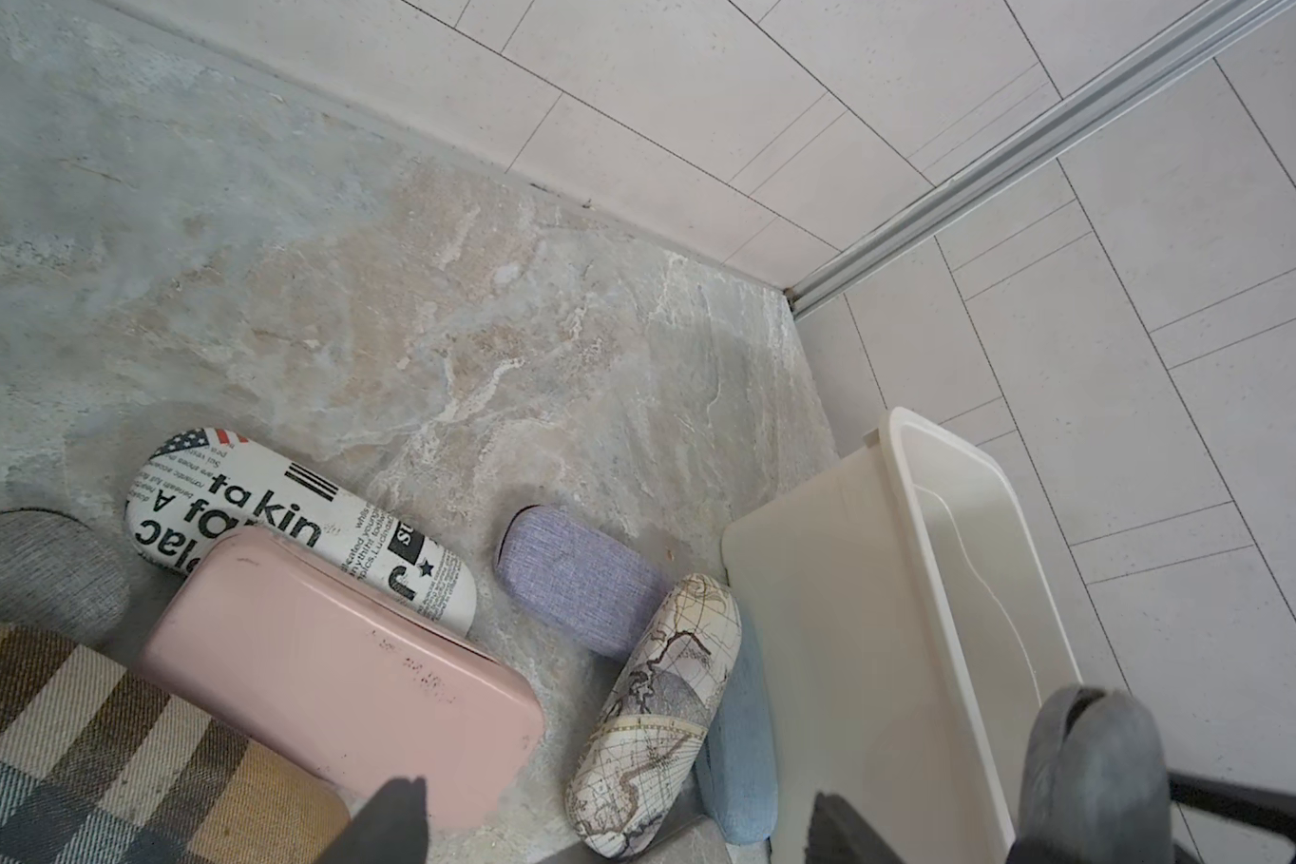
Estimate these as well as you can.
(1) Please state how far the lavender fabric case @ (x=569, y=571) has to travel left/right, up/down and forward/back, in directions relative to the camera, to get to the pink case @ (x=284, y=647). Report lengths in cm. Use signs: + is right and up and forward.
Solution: (-10.1, -0.2, -12.7)
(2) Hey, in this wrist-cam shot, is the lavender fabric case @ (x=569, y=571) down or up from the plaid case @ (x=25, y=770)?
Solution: up
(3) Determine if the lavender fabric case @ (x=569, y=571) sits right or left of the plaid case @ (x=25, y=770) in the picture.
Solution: right
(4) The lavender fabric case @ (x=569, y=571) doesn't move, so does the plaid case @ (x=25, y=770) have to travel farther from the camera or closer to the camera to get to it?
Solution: farther
